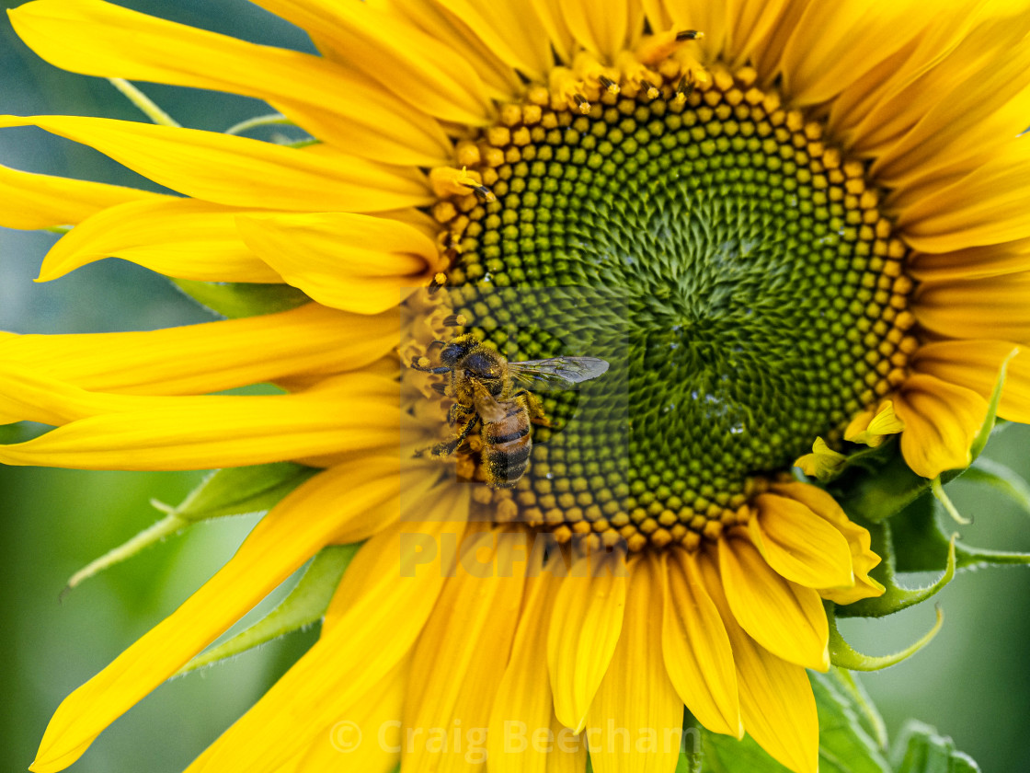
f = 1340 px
Determine the physical width of the green flower disc. Use centimetres. 4.1 centimetres
Camera distance of the bee at column 499, row 400? Use centimetres. Estimated at 11.8 centimetres.
Report the depth value at the green flower disc. Use centimetres. It's about 12.0 centimetres away.
How far away from the viewer does the sepal at column 207, row 507 sit? Use centimetres. I'd estimate 11.4 centimetres.
Depth to the yellow petal at column 162, row 241, please. Use centimetres. 11.1 centimetres, roughly.
